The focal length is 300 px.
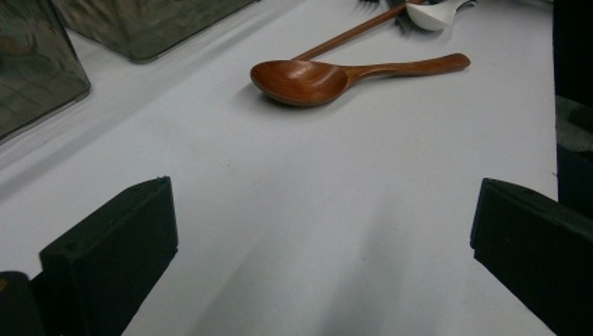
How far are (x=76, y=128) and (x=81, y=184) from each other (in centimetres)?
4.0

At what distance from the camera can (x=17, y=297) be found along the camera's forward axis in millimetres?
45

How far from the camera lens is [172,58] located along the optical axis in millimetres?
212

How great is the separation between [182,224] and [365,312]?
0.088 meters

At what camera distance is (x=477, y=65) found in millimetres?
257

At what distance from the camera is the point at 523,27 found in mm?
316

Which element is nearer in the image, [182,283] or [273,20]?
[182,283]

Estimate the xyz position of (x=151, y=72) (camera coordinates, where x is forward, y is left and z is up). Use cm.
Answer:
(20.0, 9.6, 6.4)

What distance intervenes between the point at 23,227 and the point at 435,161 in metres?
0.208

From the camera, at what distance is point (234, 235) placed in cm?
13.7

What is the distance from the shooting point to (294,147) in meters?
0.174

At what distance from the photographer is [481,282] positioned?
138mm

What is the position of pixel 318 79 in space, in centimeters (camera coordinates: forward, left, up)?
(19.4, -1.4, 5.7)

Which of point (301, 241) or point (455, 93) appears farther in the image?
point (455, 93)

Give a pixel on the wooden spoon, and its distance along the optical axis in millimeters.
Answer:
(308, 79), 194 millimeters

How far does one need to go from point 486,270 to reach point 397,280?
45mm

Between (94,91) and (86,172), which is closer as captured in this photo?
(86,172)

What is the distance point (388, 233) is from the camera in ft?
0.483
